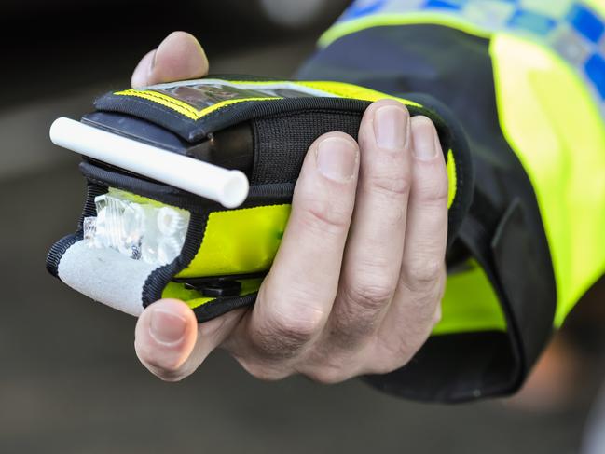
So how far away from us is the white tube in this picture, in m?

0.410 m

At what distance from the camera does the point at (371, 250) appear, in m?

0.469 m

Say which is more distant from the camera: the point at (333, 273) or the point at (518, 56).

The point at (518, 56)

